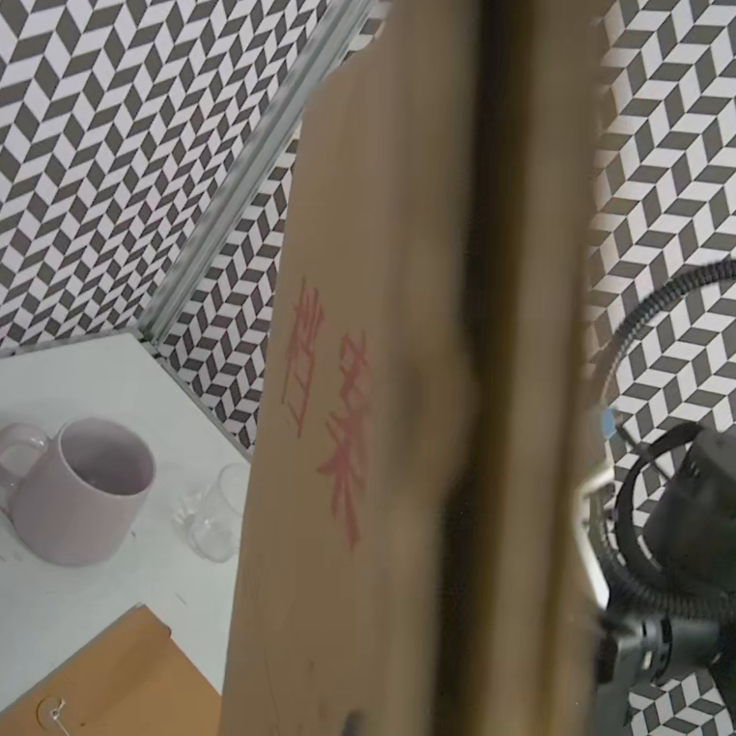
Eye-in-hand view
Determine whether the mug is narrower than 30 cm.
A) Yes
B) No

A) Yes

